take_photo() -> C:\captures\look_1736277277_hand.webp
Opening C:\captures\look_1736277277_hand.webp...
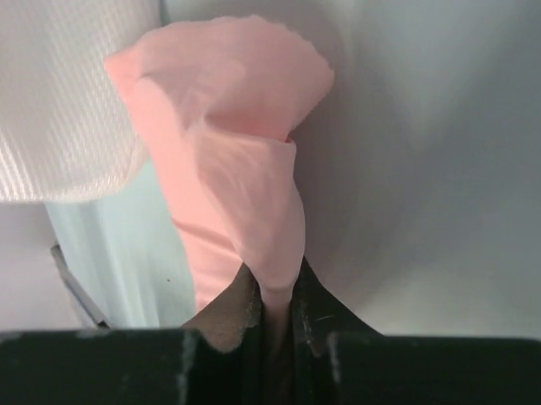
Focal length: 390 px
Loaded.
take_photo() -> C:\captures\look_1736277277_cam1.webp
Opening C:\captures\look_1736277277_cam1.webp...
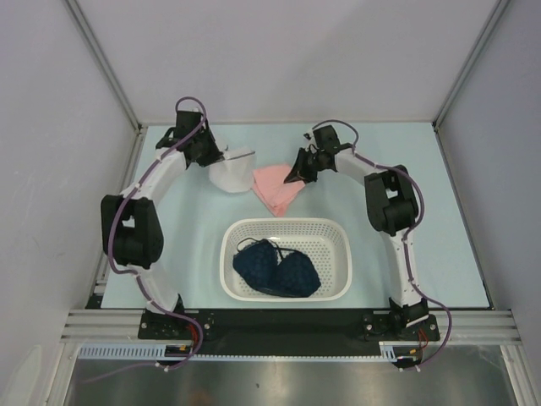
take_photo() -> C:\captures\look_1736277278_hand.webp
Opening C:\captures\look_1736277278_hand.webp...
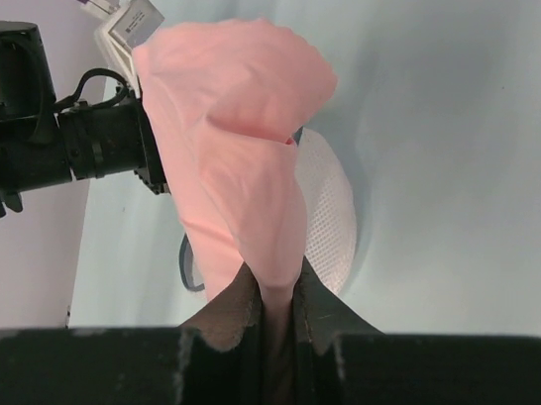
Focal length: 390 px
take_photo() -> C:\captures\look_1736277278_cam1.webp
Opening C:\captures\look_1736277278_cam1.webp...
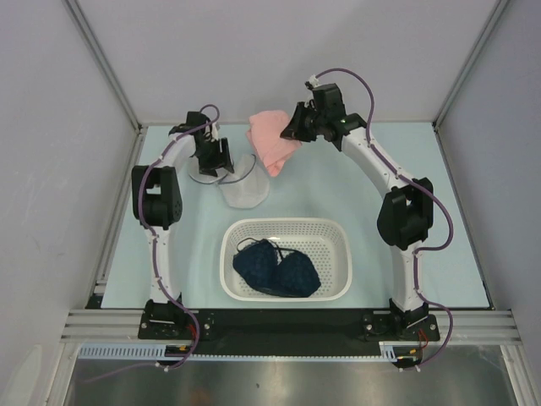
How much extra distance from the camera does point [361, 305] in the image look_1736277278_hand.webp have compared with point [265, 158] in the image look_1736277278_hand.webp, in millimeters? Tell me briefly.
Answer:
Around 233 millimetres, I think.
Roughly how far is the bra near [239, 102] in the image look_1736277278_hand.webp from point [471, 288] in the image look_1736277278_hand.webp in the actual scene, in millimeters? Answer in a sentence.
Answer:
It comes to 256 millimetres.
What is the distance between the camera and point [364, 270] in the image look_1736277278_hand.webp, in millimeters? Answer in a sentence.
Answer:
It's roughly 356 millimetres from the lens.
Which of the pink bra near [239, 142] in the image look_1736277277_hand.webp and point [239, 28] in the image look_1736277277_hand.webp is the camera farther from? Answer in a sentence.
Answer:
Point [239, 28] in the image look_1736277277_hand.webp is the more distant one.
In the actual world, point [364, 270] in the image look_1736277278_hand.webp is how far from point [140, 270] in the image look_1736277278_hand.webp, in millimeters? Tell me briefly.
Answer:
Close to 341 millimetres.
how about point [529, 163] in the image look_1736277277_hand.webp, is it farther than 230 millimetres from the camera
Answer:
No
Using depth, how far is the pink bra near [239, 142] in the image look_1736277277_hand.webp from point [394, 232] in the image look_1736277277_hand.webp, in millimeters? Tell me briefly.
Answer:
Best guess: 66 millimetres.
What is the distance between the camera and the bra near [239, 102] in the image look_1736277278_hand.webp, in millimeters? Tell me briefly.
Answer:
About 138 millimetres.
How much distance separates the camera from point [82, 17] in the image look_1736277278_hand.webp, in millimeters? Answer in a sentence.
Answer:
It's roughly 607 millimetres from the lens.
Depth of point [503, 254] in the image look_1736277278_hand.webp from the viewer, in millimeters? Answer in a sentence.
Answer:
It's 287 millimetres away.
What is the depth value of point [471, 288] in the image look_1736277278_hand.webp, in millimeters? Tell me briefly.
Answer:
300 millimetres from the camera.
